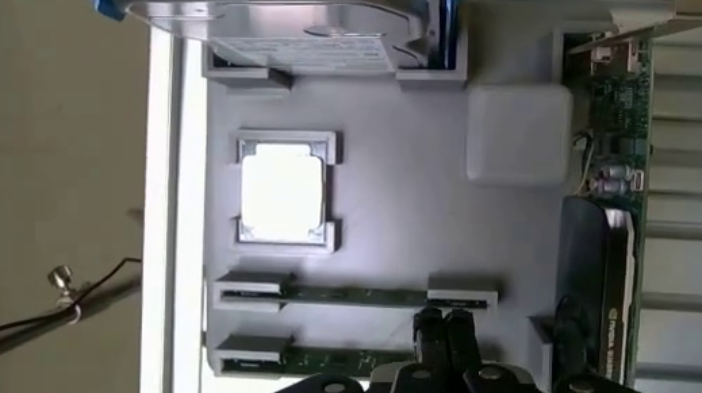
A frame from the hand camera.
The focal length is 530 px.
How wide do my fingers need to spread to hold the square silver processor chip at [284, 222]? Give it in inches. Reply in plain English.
The real width of the square silver processor chip at [284, 222] is roughly 1.8 in.
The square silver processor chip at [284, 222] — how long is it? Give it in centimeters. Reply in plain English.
Physically, the square silver processor chip at [284, 222] is about 6.5 cm in length.
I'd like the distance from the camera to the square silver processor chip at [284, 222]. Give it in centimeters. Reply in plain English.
The camera sees the square silver processor chip at [284, 222] at a depth of 27.7 cm.
